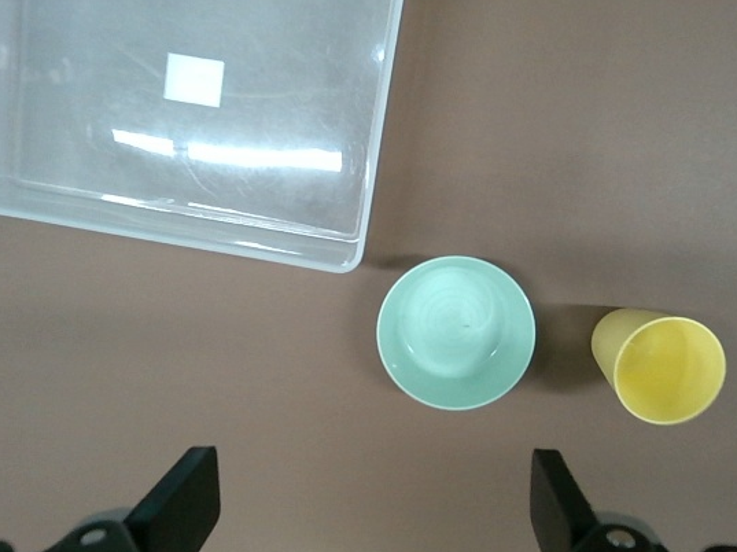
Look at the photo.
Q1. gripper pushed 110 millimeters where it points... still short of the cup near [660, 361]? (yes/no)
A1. Yes.

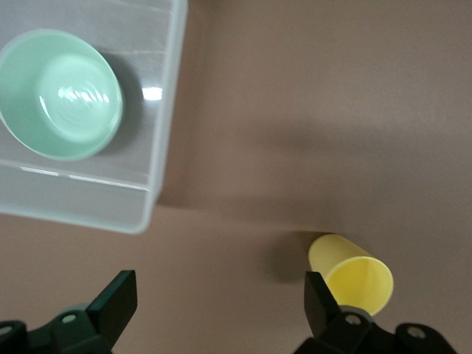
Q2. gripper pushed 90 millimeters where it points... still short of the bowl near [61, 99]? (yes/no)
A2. Yes.

